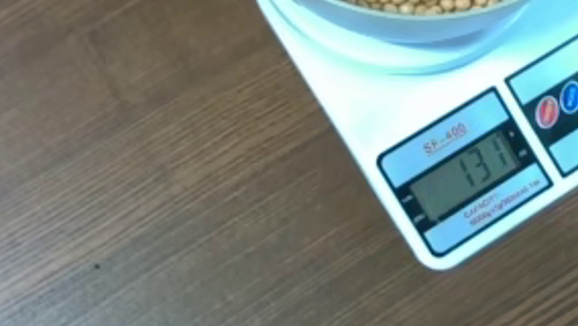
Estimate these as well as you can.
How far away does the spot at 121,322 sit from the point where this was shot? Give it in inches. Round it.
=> Maybe 13 inches.
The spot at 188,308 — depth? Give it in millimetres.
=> About 325 millimetres.
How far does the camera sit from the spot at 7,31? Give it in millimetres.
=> Estimated at 362 millimetres.
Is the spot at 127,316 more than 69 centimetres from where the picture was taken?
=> no
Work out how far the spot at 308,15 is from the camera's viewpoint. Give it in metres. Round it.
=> It's about 0.30 metres away.
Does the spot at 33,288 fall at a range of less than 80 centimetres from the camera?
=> yes
